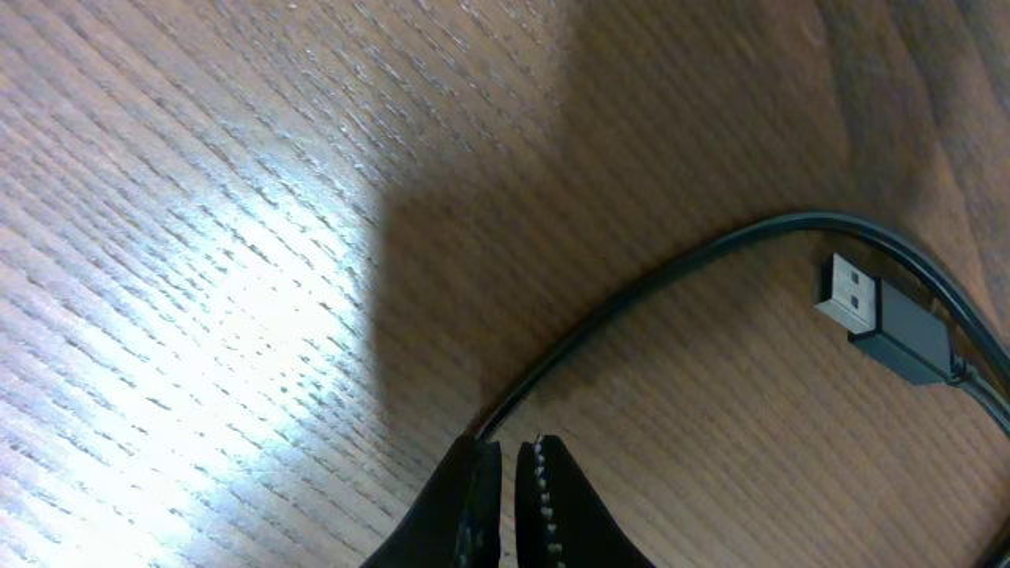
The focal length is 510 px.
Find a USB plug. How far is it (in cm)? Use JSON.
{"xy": [867, 300], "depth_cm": 10.5}
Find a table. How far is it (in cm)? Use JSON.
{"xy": [191, 190], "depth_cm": 9.0}
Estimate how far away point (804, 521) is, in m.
0.13
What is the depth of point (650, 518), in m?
0.12
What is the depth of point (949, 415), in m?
0.12
